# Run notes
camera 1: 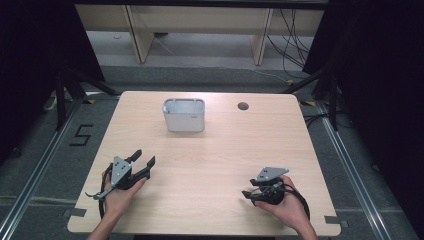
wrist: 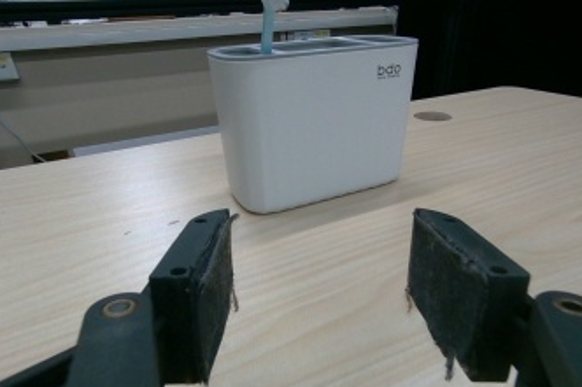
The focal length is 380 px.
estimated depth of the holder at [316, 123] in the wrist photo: 26.5 cm
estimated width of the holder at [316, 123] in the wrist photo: 14.2 cm
